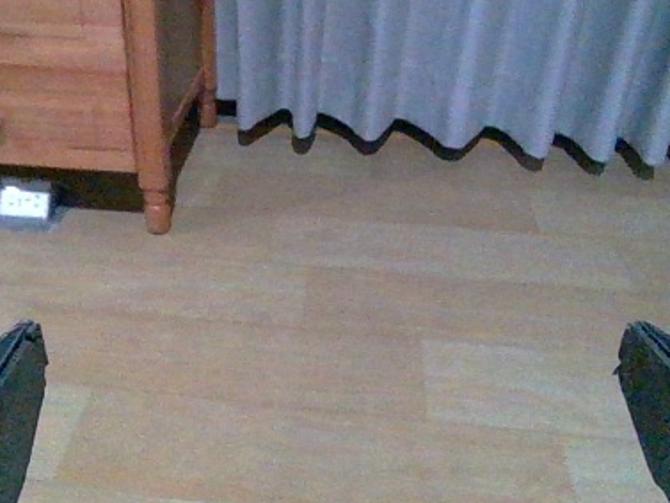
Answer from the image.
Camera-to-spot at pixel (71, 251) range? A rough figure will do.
It's about 99 cm away.
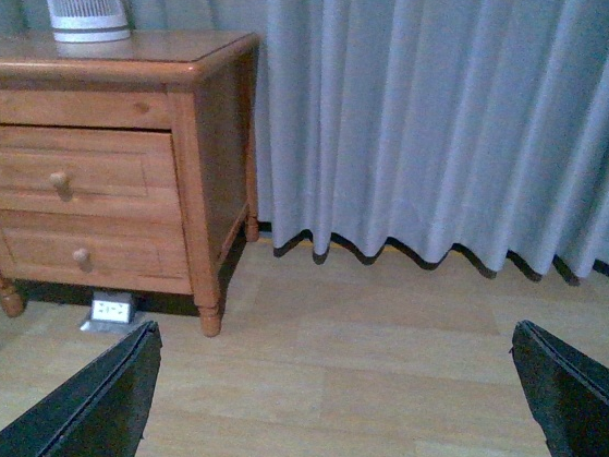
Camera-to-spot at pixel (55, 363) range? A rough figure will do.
It's about 78 cm away.
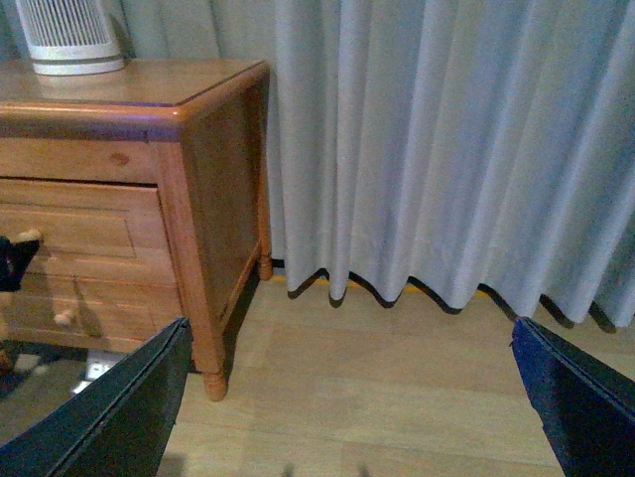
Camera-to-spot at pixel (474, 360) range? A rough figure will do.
It's about 80 cm away.
